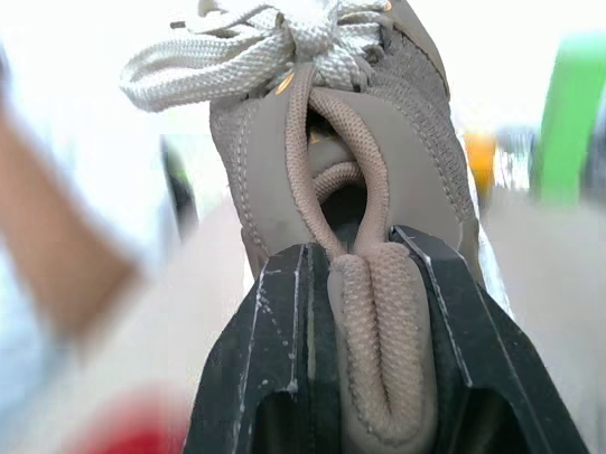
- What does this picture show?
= A black gripper is pinching the padded heel of a taupe shoe with pale laces, against a bright, blurry background.
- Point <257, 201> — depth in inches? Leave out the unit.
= 3.9
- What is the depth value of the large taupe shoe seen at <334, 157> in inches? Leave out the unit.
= 4.1
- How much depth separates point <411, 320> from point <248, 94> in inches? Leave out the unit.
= 2.1
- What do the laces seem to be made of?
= Woven fabric cord
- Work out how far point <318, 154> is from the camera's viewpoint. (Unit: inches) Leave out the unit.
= 4.1
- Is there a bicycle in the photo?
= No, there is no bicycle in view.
